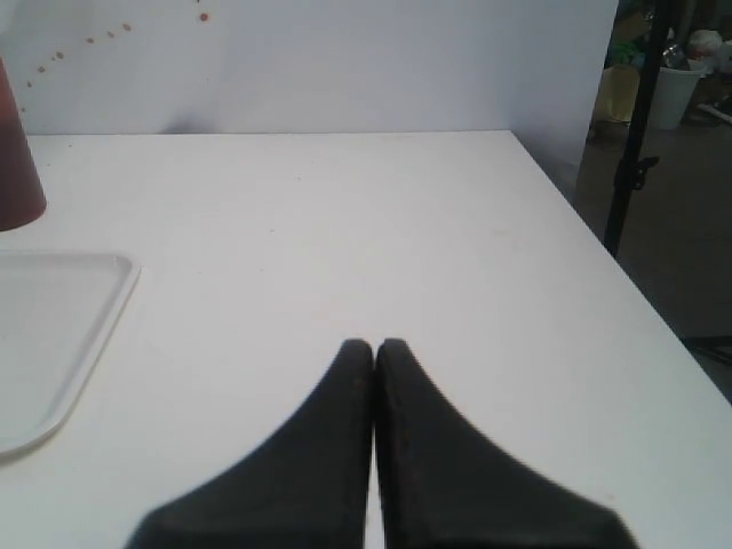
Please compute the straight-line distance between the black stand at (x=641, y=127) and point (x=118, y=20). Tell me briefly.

They're about 28.4 in apart.

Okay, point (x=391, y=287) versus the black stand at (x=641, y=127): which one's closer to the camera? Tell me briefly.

Point (x=391, y=287) is in front.

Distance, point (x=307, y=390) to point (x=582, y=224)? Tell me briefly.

About 13.0 in.

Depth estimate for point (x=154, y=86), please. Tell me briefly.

About 26.1 in.

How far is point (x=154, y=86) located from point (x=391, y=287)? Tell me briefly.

16.1 in or so.

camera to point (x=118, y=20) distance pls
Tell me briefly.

Estimated at 24.3 in.

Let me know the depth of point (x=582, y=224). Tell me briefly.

Approximately 21.4 in.

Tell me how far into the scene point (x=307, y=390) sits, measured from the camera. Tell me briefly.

Looks like 13.9 in.

